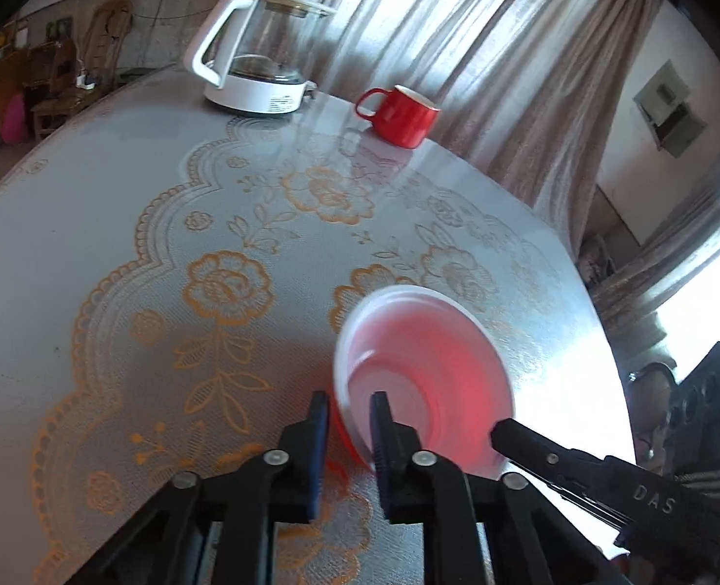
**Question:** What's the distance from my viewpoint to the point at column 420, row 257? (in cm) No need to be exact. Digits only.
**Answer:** 28

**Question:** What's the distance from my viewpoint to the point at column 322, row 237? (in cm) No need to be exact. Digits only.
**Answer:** 23

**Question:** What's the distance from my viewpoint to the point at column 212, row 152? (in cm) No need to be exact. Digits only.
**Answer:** 24

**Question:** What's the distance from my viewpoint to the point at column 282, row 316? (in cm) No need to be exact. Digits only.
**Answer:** 18

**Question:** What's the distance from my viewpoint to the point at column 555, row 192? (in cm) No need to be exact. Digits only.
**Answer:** 141

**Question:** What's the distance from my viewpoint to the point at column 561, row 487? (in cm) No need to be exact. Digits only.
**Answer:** 9

